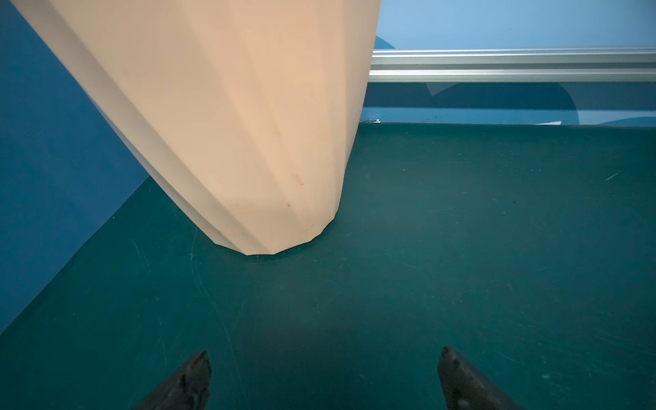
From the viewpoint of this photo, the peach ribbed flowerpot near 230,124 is 10.8 centimeters away.
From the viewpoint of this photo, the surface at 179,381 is 7.3 centimeters away.
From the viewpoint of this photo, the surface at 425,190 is 24.5 centimeters away.
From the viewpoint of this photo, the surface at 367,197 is 24.0 centimeters away.
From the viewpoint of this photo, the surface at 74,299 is 18.2 centimeters away.
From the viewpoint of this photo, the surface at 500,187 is 24.5 centimeters away.
